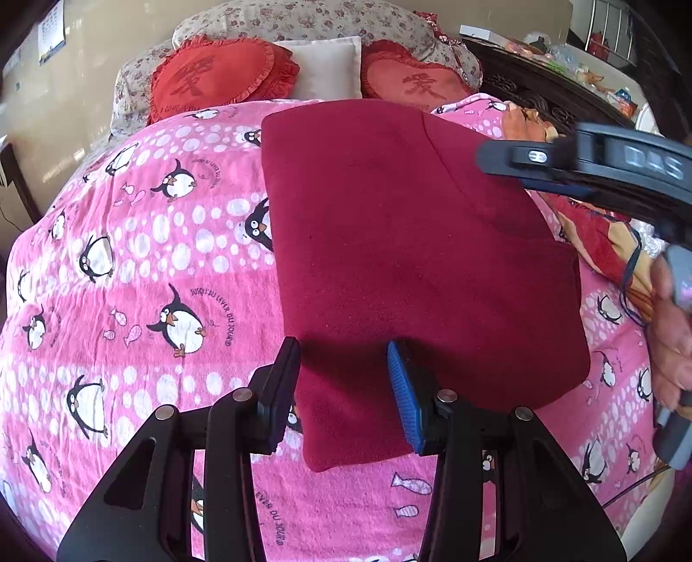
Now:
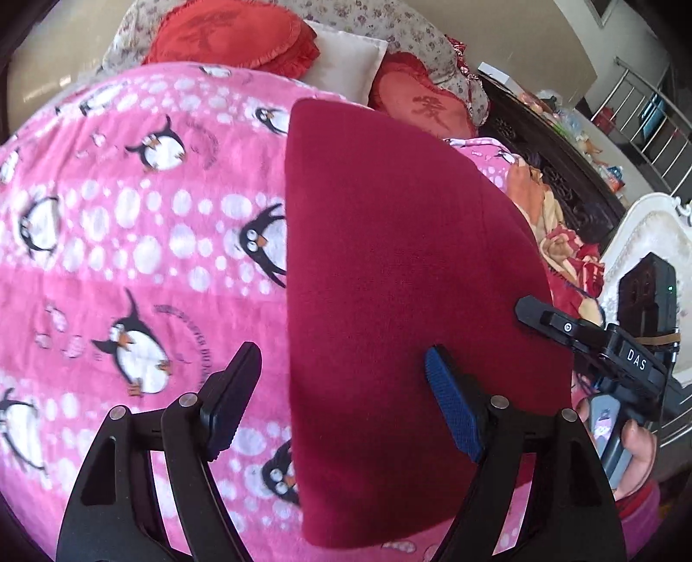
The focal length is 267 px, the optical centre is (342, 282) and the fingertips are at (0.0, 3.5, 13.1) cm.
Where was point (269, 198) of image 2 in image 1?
[261, 194]
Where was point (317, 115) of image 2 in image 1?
[281, 123]
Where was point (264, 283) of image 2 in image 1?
[268, 257]
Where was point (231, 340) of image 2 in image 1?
[248, 304]
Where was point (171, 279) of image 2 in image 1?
[200, 269]
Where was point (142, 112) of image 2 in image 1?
[157, 161]
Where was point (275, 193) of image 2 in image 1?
[265, 190]
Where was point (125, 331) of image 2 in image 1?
[171, 313]
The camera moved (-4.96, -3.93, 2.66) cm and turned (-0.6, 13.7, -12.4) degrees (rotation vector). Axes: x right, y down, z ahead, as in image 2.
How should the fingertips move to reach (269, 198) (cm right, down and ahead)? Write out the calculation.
Same point in image 1: (261, 194)
Lens distortion: small
With the camera's turn undone = (261, 194) rotated by (0.6, -13.7, 12.4) degrees = (209, 158)
Parallax in x = 209 − 269 = -60 px
Pixels from centre = 209 − 342 = -133 px
Depth = (focal length × move right − pixels from centre × move ahead) ÷ parallax = (267 × (-4.96) − (-133) × 2.66) ÷ (-60) = (-1324.32 − (-353.78)) ÷ (-60) = -970.54 ÷ (-60) = 16.2 cm
Right of the camera ≈ -4.7 cm
Down from the camera ≈ -5.4 cm
Offset = (right, down, depth) − fingertips = (-4.7, -5.4, 16.2) − (0.0, 3.5, 13.1) = (-4.7, -8.9, 3.1) cm
Is that point where the fingertips would close? no
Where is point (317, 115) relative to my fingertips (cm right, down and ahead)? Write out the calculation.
Same point in image 1: (281, 123)
Lens distortion: large, but it mostly cancels out here
With the camera's turn undone = (281, 123) rotated by (0.6, -13.7, 12.4) degrees = (249, 90)
Parallax in x = 249 − 317 = -68 px
Pixels from centre = 249 − 342 = -93 px
Depth = (focal length × move right − pixels from centre × move ahead) ÷ parallax = (267 × (-4.96) − (-93) × 2.66) ÷ (-68) = (-1324.32 − (-247.38)) ÷ (-68) = -1076.94 ÷ (-68) = 15.8 cm
Right of the camera ≈ -1.7 cm
Down from the camera ≈ -11.6 cm
Offset = (right, down, depth) − fingertips = (-1.7, -11.6, 15.8) − (0.0, 3.5, 13.1) = (-1.7, -15.1, 2.7) cm
Is that point where the fingertips would close? no
